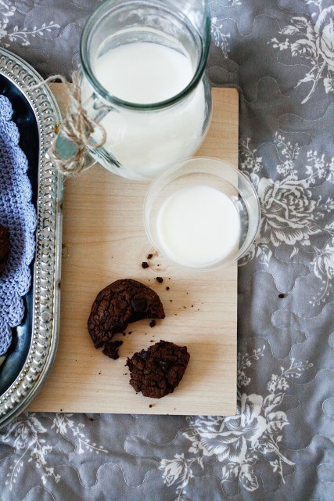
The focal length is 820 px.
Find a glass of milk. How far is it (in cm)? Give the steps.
Position in the image: (202, 214)
Edges: (144, 209), (259, 218)
Span in the image = √((259 − 144)² + (218 − 209)²) = 115 px
True span ≈ 8.8 cm
Distance = focal length × true span ÷ span in the image = 820 × 8.8 ÷ 115 = 62.7 cm
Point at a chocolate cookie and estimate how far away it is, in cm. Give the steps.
Position in the image: (122, 308)
Edges: (88, 327), (153, 291)
Span in the image = √((153 − 88)² + (327 − 291)²) = 74 px
True span ≈ 5.5 cm
Distance = focal length × true span ÷ span in the image = 820 × 5.5 ÷ 74 = 60.9 cm
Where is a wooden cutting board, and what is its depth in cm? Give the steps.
Position in the image: (184, 302)
Edges: (137, 412), (214, 88)
Span in the image = √((214 − 137)² + (412 − 88)²) = 333 px
True span ≈ 25.4 cm
Distance = focal length × true span ÷ span in the image = 820 × 25.4 ÷ 333 = 62.5 cm
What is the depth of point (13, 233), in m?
0.607
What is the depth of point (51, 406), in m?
0.621
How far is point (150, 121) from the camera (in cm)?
52.8
